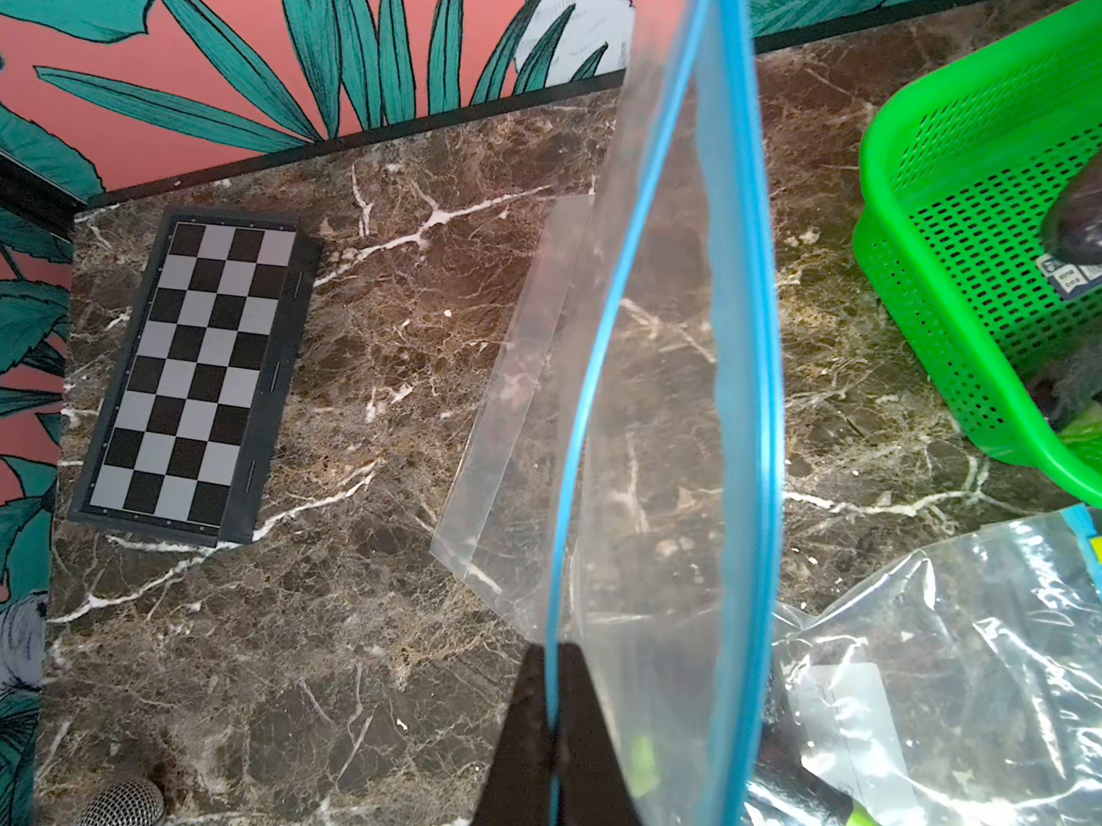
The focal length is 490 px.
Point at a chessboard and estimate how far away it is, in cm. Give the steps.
Location: (176, 466)
Opposite edges: (158, 535), (237, 213)
Size in pixels = √((237 − 158)² + (535 − 213)²) = 332 px
True size ≈ 24.5 cm
Distance = focal length × true size / size in pixels = 490 × 24.5 / 332 = 36.2 cm
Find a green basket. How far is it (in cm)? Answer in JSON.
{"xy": [985, 136], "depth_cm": 34.3}
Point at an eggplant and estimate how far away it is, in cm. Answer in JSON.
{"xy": [1072, 378], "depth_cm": 30.5}
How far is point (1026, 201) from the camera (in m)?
0.371
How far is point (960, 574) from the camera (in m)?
0.320
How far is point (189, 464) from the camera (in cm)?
36.7
